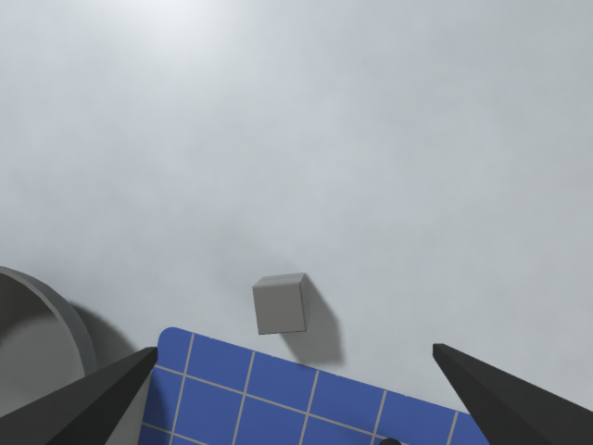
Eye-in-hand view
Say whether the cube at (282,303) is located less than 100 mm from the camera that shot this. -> no
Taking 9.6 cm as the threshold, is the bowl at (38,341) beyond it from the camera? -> yes
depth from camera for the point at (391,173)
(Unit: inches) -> It's roughly 7.2 in from the lens.
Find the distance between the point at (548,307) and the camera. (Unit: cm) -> It's roughly 17.5 cm from the lens.
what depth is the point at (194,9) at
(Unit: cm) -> It's 19.6 cm away.
